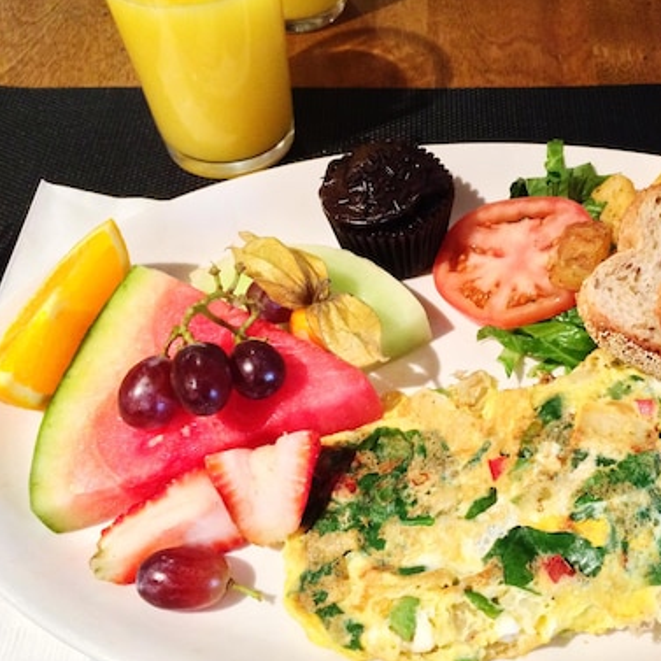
1. So which is larger, the physalis husk at pixel (312, 298) or else the sliced strawberry at pixel (165, 526)?
the physalis husk
2. How far away does the chocolate muffin at pixel (390, 204) sit from the point where this was shot?
49 cm
3. Work out whether the watermelon slice at pixel (149, 460) or the tomato slice at pixel (505, 260) is the more distant one.
the tomato slice
4. To pick up the chocolate muffin at pixel (390, 204), how wide is it across?
5 cm
5. Please work out how wide the tomato slice at pixel (505, 260) is.
6 cm
